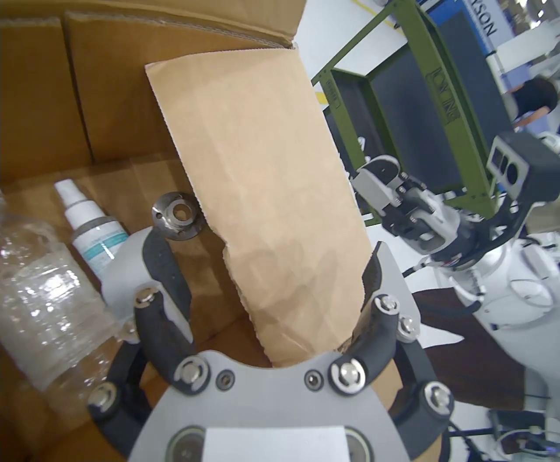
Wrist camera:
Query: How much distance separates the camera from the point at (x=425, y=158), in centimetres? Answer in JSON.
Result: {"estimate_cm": 92.7}
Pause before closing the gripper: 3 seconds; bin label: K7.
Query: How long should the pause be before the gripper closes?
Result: 3 seconds
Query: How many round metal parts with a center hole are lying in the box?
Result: There is one round metal part with a center hole in the box.
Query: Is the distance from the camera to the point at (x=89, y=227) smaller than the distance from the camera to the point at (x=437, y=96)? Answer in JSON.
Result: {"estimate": true}
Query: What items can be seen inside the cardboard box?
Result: There is a clear plastic bottle, a small white bottle with a teal and white label, a round metal part with a hole, and a flat piece of cardboard.
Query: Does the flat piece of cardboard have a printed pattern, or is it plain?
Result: It is plain brown with no printed pattern.
